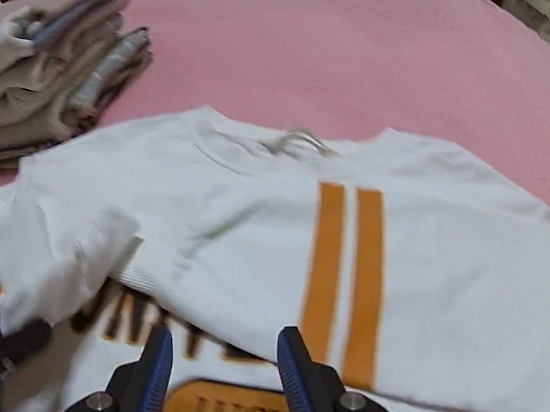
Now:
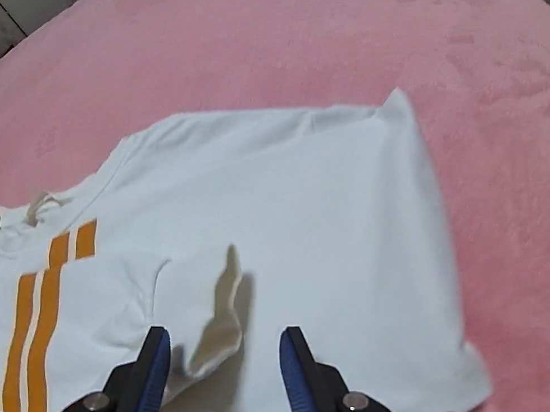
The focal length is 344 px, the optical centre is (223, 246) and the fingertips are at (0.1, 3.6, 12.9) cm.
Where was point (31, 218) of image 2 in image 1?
[276, 145]
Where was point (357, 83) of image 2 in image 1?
out of view
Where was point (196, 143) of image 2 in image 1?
[469, 179]
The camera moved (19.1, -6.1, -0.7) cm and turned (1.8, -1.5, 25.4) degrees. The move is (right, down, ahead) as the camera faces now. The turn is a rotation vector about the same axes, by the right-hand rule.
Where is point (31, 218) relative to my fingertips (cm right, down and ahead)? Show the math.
Same point in image 1: (276, 145)
Lens distortion: too large to triangulate
Depth ~ 28.2 cm
Right of the camera ~ -17.8 cm
Down from the camera ~ -2.6 cm
Offset = (right, down, depth) - fingertips = (-17.8, -2.6, 28.2) - (0.1, 3.6, 12.9) = (-17.9, -6.2, 15.3) cm
Would the fingertips close on that exact spot? no
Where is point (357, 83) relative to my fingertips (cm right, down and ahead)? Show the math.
Same point in image 1: out of view, so can't triangulate
Depth ~ 21.1 cm
Right of the camera ~ 9.4 cm
Down from the camera ~ -11.6 cm
Offset = (right, down, depth) - fingertips = (9.4, -11.6, 21.1) - (0.1, 3.6, 12.9) = (9.3, -15.2, 8.2) cm
Would the fingertips close on that exact spot? no
